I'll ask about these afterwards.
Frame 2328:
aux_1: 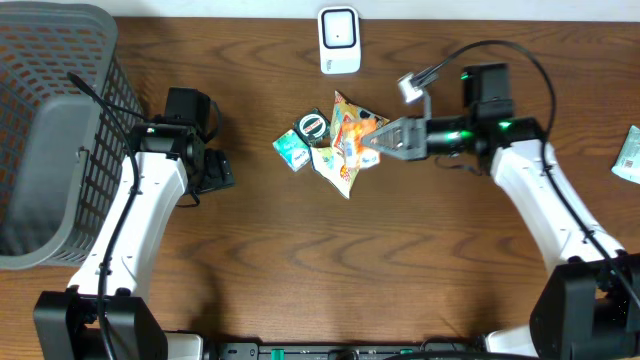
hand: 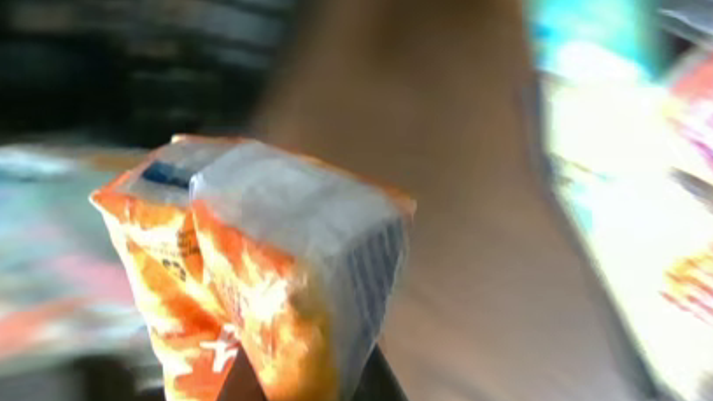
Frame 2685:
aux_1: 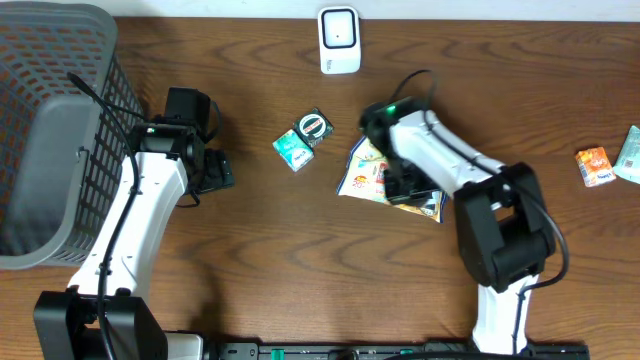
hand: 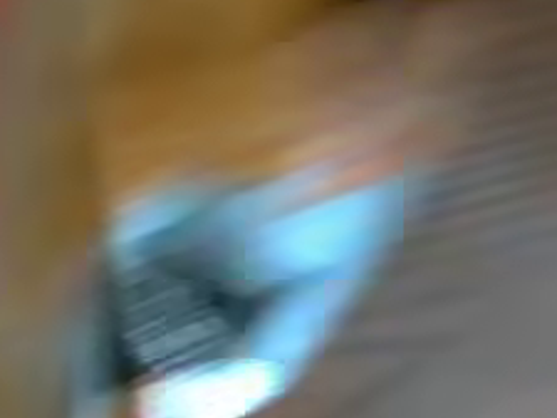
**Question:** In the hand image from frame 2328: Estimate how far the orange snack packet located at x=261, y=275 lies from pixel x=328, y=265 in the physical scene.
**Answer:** 0.9 cm

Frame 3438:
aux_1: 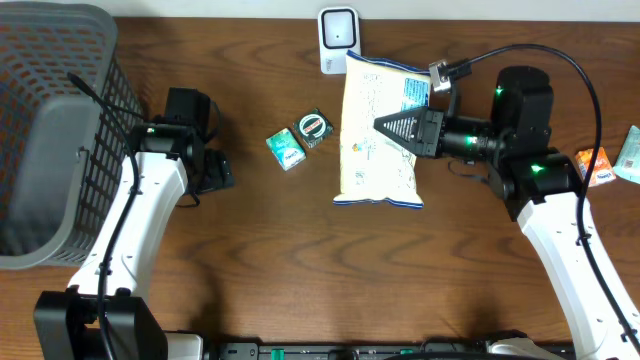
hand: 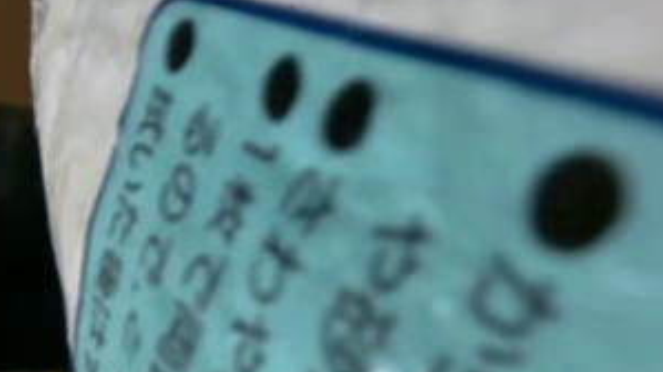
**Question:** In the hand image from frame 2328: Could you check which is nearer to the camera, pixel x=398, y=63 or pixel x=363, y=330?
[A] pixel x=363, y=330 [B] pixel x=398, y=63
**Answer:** A

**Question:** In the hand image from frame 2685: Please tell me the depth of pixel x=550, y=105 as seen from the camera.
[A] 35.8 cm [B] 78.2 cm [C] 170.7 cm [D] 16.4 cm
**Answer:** D

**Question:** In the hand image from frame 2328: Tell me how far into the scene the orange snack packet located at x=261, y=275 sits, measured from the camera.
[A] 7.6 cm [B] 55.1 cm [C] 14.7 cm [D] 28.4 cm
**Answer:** A

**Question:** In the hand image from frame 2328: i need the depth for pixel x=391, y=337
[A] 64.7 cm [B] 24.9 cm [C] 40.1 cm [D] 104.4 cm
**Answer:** C

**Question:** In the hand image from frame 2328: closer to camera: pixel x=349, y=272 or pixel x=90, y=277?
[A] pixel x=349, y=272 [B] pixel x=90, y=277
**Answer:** A

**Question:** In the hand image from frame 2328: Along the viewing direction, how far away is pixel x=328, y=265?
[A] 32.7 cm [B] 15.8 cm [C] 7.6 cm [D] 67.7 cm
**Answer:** C

